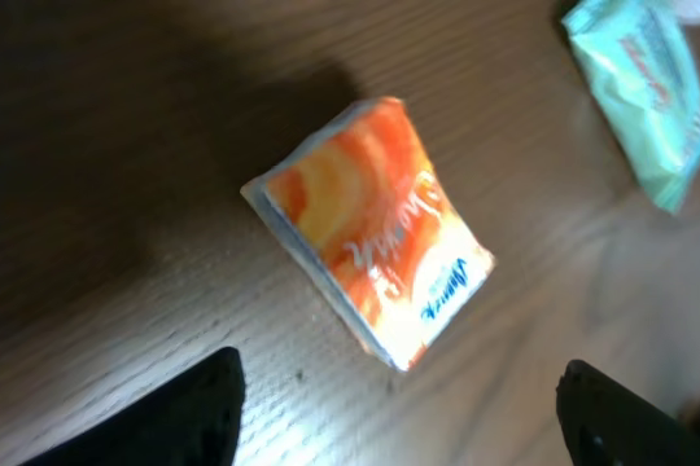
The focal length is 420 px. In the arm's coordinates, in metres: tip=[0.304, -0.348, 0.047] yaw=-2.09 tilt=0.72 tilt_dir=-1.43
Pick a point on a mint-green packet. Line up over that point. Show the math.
Mint-green packet: pixel (633, 53)
Going straight down, the gripper lands at: (299, 326)
Offset right in the image ≈ 0.164 m
Offset up in the image ≈ 0.120 m
Image right, in the arm's axes = (cos(yaw), sin(yaw)) = (cos(-2.09), sin(-2.09)) = (-0.496, -0.868)
Image up, in the arm's axes = (-sin(yaw), cos(yaw)) = (0.868, -0.496)
Move = offset right · image right + offset up · image up = 0.164 · (-0.496, -0.868) + 0.120 · (0.868, -0.496) = (0.023, -0.202) m
Target = tip + move = (0.304, -0.348) + (0.023, -0.202) = (0.327, -0.550) m
Length of the move = √(0.023² + (-0.202)²) = 0.203 m
Already lined up (within 0.02 m)? 0.203 ≥ 0.02, so no
